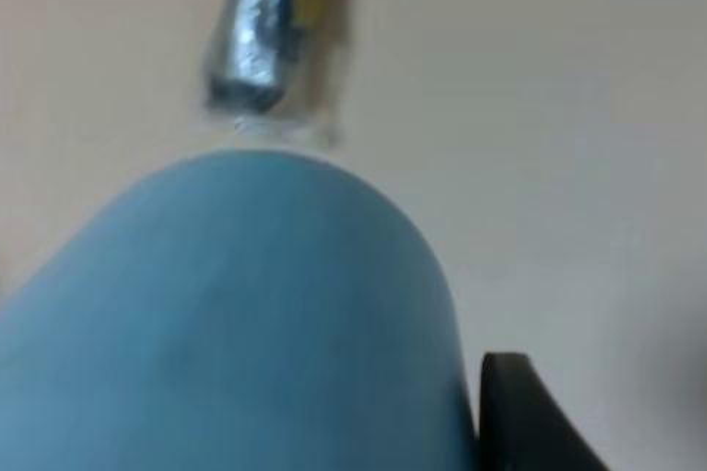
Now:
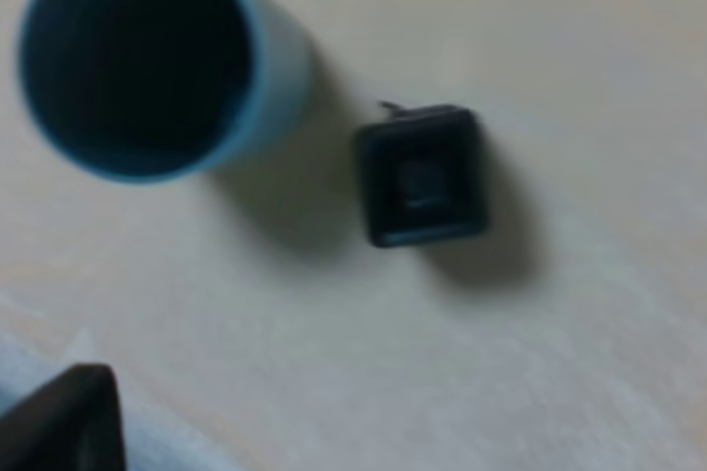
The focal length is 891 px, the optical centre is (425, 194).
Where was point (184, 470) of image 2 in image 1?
out of view
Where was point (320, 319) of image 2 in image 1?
out of view
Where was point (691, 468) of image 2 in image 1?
out of view
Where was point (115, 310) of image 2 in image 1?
out of view
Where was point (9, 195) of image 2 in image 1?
out of view
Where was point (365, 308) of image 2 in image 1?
out of view
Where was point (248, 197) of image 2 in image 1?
out of view
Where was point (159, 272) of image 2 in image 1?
out of view
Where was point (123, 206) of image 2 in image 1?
out of view
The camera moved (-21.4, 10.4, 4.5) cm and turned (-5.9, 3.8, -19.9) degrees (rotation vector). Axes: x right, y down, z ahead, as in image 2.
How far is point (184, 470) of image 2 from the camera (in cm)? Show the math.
In image 1: out of view, so can't triangulate
Estimated depth ≈ 37.0 cm
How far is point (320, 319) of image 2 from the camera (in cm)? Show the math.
In image 1: out of view, so can't triangulate
Estimated depth ≈ 36.2 cm
